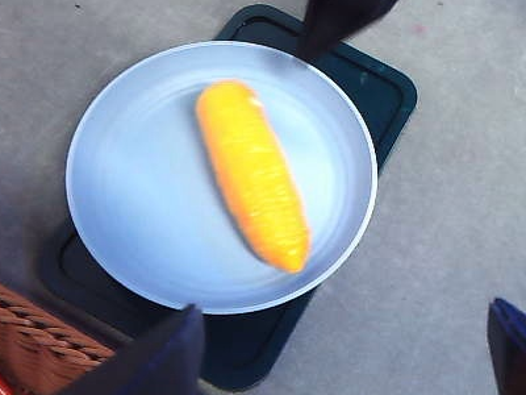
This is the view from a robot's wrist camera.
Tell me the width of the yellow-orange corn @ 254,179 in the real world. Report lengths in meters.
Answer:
0.047 m.
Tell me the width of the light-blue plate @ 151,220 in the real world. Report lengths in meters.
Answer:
0.205 m.
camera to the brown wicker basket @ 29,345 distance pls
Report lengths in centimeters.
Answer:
31.6 cm.
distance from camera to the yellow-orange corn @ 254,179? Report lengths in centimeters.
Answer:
40.0 cm.
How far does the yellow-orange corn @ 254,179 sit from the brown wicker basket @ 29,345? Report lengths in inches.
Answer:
6.3 in.
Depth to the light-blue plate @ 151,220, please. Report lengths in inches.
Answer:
16.0 in.
